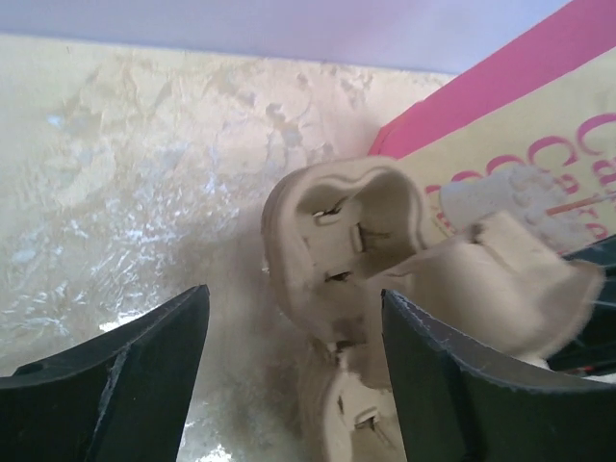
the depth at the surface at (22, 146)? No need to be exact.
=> 23 cm
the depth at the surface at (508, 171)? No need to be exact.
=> 31 cm
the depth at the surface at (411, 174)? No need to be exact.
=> 24 cm
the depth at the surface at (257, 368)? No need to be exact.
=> 28 cm
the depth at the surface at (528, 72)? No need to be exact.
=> 29 cm
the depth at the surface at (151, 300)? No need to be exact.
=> 25 cm
